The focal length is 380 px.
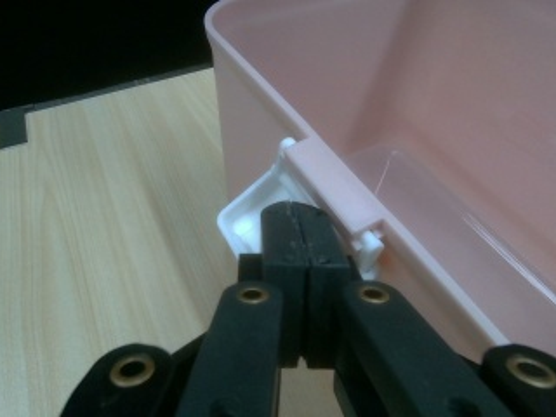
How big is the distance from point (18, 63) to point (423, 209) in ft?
1.430

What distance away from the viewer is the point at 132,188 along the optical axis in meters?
0.256

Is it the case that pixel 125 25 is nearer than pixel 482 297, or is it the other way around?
pixel 482 297

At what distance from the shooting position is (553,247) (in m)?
0.222

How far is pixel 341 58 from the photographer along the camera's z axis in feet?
0.689

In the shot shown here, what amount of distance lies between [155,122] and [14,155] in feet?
0.347

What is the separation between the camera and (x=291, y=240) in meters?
0.079

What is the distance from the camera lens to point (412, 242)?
0.080 metres

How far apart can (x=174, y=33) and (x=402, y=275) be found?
469 mm

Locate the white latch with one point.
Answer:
(258,212)

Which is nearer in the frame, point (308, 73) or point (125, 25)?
point (308, 73)

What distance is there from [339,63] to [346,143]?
0.226 ft

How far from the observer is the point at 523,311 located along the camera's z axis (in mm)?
217

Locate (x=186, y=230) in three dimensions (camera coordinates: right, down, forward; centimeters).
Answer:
(-5.8, 1.4, 23.7)

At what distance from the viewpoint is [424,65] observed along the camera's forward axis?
0.241 metres

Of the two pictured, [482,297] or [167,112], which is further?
[167,112]

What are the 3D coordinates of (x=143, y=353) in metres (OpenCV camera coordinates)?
(-0.021, 0.023, 0.057)

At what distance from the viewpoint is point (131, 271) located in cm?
21.6
